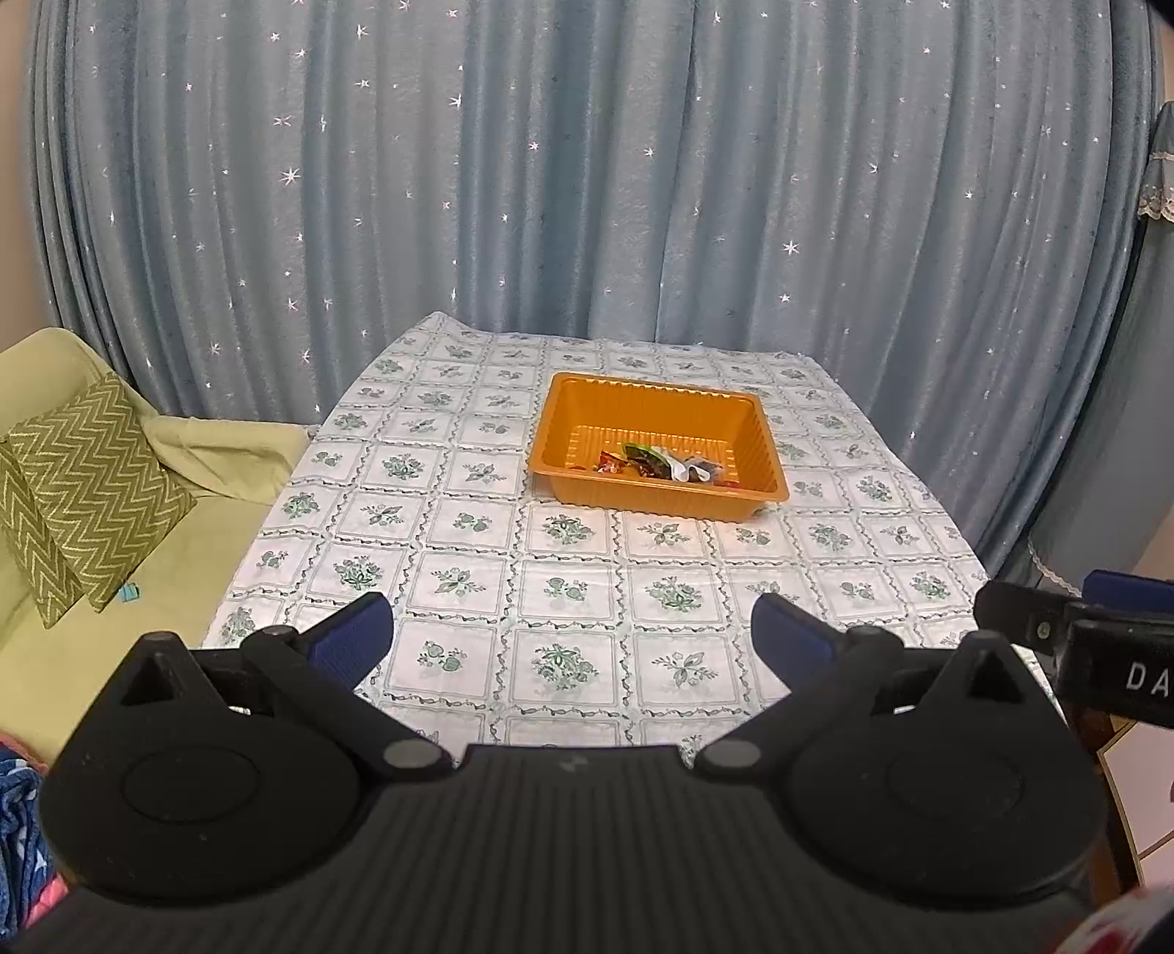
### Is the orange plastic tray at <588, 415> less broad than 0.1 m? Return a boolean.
false

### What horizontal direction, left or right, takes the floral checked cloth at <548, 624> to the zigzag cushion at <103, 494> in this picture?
left

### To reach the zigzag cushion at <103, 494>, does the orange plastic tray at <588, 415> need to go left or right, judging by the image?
left

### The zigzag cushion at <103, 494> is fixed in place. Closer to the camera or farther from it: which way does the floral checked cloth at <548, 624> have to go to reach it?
farther

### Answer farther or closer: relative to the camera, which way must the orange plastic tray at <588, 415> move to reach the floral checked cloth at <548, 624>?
closer

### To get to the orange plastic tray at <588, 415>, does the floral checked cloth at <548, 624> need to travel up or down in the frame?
up

